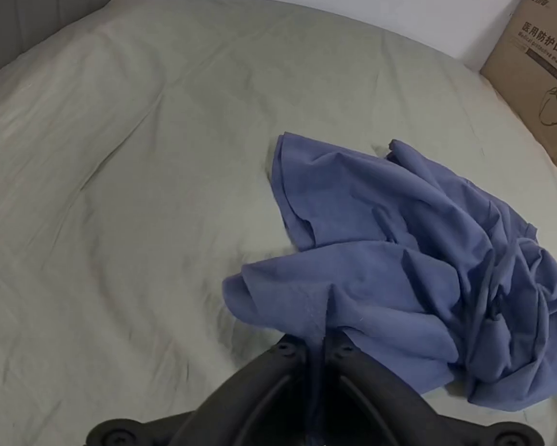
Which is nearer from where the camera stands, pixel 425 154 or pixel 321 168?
pixel 321 168

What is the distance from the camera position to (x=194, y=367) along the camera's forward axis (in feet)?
0.531

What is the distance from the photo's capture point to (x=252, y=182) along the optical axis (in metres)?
0.257

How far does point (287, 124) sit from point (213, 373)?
27.1 centimetres

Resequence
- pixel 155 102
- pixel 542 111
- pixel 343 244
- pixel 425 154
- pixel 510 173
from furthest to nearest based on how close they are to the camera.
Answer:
pixel 542 111
pixel 510 173
pixel 425 154
pixel 155 102
pixel 343 244

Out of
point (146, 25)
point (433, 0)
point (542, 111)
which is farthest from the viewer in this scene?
point (433, 0)

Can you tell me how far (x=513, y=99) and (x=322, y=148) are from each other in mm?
940

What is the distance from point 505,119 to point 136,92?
845 mm

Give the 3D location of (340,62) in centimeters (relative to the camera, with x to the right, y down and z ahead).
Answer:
(11.2, -31.3, 46.4)

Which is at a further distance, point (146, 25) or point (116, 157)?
point (146, 25)

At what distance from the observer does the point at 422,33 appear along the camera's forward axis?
771mm

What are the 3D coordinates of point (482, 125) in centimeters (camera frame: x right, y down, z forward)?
(43.1, -21.1, 45.1)

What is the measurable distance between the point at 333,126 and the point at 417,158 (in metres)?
0.114

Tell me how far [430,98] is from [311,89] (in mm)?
269

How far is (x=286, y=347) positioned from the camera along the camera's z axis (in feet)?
0.298

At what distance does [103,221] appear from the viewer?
0.688ft

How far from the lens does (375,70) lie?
1.560ft

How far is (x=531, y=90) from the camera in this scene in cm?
56.6

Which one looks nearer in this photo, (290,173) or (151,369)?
(151,369)

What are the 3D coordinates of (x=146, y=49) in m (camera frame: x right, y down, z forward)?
(-0.248, -0.303, 0.395)

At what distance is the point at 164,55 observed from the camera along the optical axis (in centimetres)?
38.5

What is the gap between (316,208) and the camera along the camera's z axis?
9.49 inches

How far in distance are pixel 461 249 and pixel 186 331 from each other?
0.756 feet
